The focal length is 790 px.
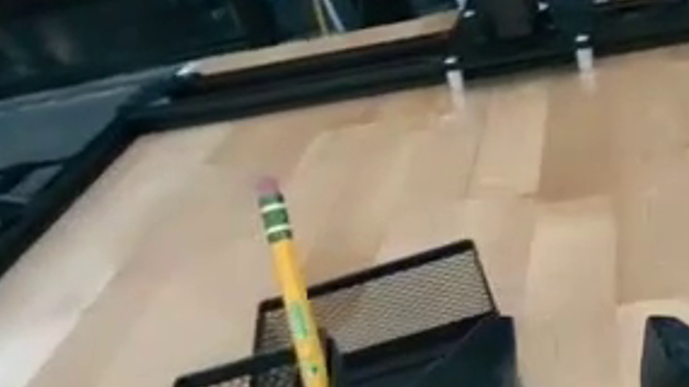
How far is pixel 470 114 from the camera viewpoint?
0.609m

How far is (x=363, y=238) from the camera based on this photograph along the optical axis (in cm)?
50.1

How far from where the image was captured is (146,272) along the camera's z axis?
1.820ft

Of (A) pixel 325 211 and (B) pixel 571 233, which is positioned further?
(A) pixel 325 211

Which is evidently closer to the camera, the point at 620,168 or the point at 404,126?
the point at 620,168

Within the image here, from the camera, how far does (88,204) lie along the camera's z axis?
684 millimetres

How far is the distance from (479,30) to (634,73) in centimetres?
14.8

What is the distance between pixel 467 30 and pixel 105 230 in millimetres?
334

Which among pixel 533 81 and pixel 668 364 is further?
pixel 533 81

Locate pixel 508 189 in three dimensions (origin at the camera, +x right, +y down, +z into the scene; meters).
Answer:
(0.106, -0.002, 0.494)

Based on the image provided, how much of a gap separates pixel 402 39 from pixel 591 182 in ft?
1.052

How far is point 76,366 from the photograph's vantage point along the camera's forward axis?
1.584 feet

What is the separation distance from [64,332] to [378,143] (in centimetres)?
24.9

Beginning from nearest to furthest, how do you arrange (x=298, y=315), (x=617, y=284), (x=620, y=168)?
(x=298, y=315)
(x=617, y=284)
(x=620, y=168)

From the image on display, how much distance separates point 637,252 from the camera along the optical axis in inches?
15.62

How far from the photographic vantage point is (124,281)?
55.0 centimetres

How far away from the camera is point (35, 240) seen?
0.651m

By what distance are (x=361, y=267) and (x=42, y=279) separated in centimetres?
24.6

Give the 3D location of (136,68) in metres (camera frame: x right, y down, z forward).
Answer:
(-0.930, -0.573, 3.915)

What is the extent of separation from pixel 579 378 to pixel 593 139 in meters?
0.224

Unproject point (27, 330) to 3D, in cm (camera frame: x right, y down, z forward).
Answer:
(-19.4, 8.7, 53.8)

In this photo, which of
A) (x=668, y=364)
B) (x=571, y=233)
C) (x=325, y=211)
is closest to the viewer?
(x=668, y=364)

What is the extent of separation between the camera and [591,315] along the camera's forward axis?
36.7 cm
